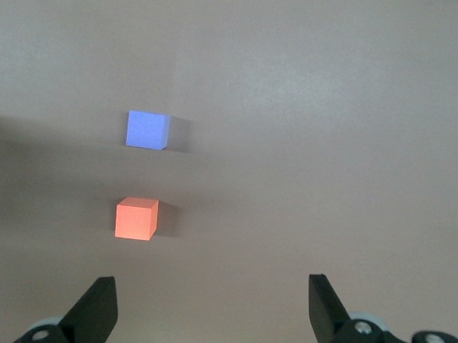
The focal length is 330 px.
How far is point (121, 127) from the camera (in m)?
0.616
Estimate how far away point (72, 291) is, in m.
0.669
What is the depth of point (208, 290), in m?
0.671
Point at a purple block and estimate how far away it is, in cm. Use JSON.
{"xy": [147, 130], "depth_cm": 55.5}
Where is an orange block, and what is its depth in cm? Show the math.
Position in the image: (135, 218)
Edge pixels: (135, 239), (138, 197)
Size in the image = √((138 − 135)² + (239 − 197)²) = 42 px
True size ≈ 7.6 cm
Depth = focal length × true size / size in the image = 330 × 7.6 / 42 = 59.7 cm
